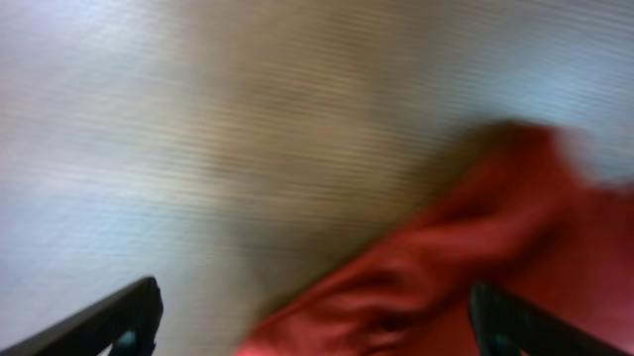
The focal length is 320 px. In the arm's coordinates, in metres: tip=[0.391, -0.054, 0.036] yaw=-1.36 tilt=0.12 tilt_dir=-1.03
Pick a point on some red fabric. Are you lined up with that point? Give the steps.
Red fabric: at (525, 230)
Where the gripper would land: (303, 212)
Error right in the picture ~ 0.095 m
Error up in the picture ~ -0.006 m
Picture right, in the arm's axes = (cos(yaw), sin(yaw)) = (cos(-1.36), sin(-1.36)) = (0.209, -0.978)
Picture up, in the arm's axes = (-sin(yaw), cos(yaw)) = (0.978, 0.209)
Move = error right * picture right + error up * picture up = 0.095 * (0.209, -0.978) + (-0.006) * (0.978, 0.209) = (0.014, -0.094) m
New position = tip + move = (0.391, -0.054) + (0.014, -0.094) = (0.405, -0.148) m
Distance to move = sqrt(0.014**2 + (-0.094)**2) = 0.095 m
Lined up (within 0.02 m)? 0.095 >= 0.02, so no
